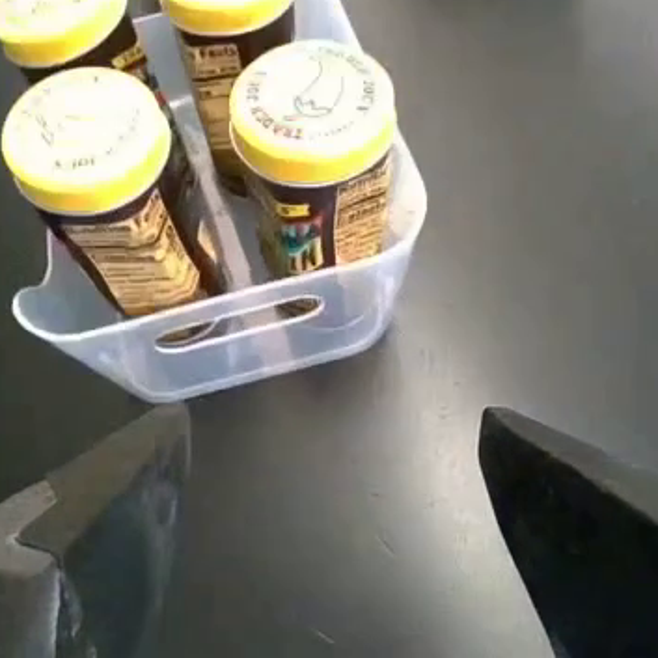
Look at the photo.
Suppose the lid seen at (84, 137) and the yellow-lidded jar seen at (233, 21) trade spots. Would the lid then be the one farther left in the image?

no

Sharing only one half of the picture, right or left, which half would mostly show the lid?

left

